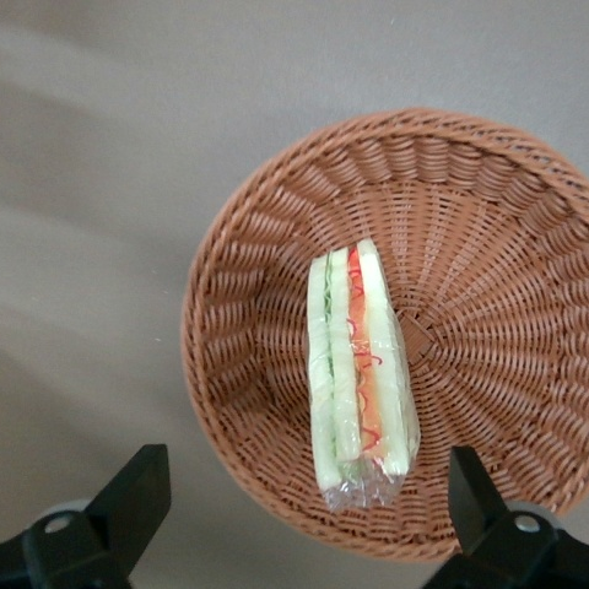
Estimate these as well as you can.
Would turning the camera left swing it away from or toward the basket at (540,307)? Answer: Away from
Suppose another picture is butted against this photo's right edge. Is the basket at (540,307) nearer that shared border than the opposite edge? Answer: Yes
